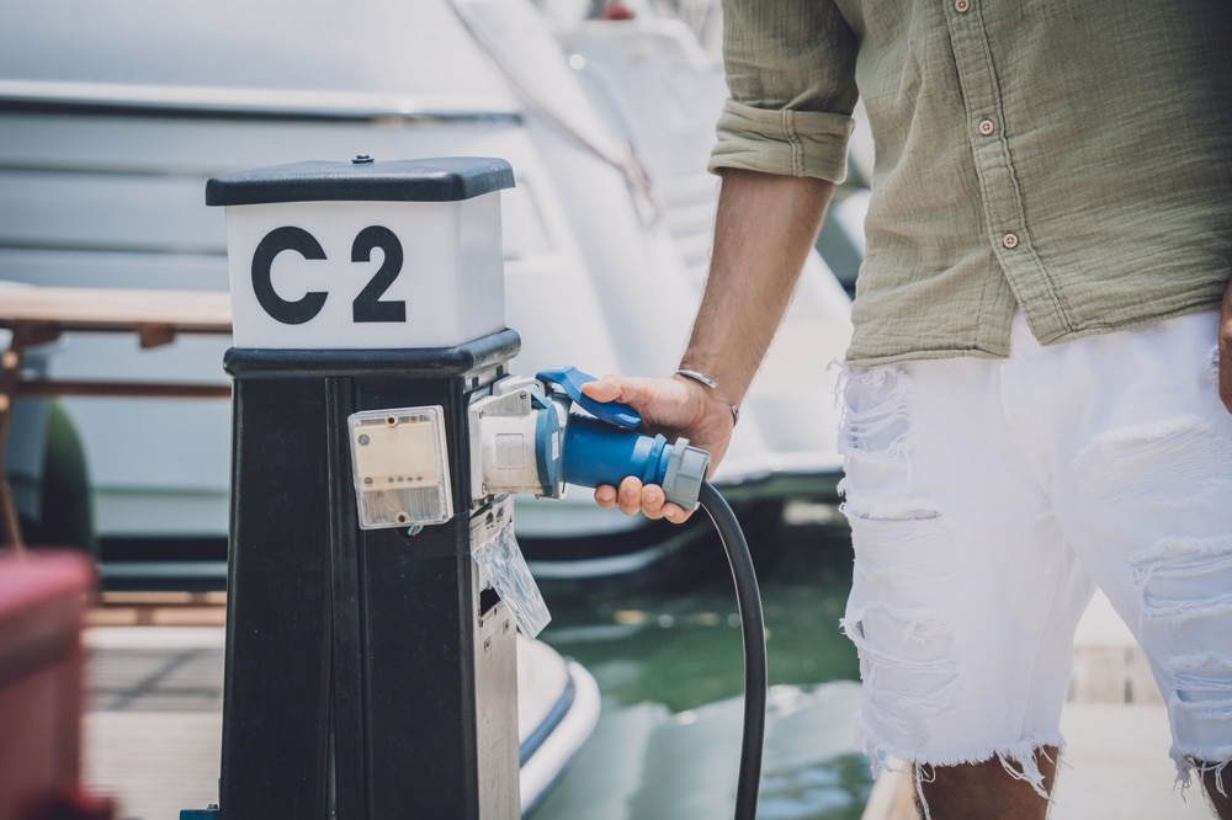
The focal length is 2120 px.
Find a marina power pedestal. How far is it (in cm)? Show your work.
Pixel: (364, 496)
Edges: (364, 156), (368, 816)
Apparent span = sqrt((368 - 364)^2 + (816 - 156)^2) = 660 px
Actual span: about 55.2 cm
Distance = focal length * actual span / apparent span = 2120 * 55.2 / 660 = 177.3 cm
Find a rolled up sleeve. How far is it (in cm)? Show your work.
Pixel: (782, 142)
Edges: (718, 137), (847, 147)
Apparent span = sqrt((847 - 718)^2 + (147 - 137)^2) = 129 px
Actual span: about 12.0 cm
Distance = focal length * actual span / apparent span = 2120 * 12.0 / 129 = 197.2 cm
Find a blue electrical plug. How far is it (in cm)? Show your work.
Pixel: (622, 446)
Edges: (535, 377), (700, 493)
Apparent span = sqrt((700 - 535)^2 + (493 - 377)^2) = 202 px
Actual span: about 17.2 cm
Distance = focal length * actual span / apparent span = 2120 * 17.2 / 202 = 180.5 cm
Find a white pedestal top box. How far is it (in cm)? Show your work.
Pixel: (364, 251)
Edges: (228, 256), (499, 249)
Apparent span = sqrt((499 - 228)^2 + (256 - 249)^2) = 271 px
Actual span: about 22.4 cm
Distance = focal length * actual span / apparent span = 2120 * 22.4 / 271 = 175.2 cm
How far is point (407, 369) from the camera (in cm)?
174.5
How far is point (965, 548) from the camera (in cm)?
180.5
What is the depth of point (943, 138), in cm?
178.7
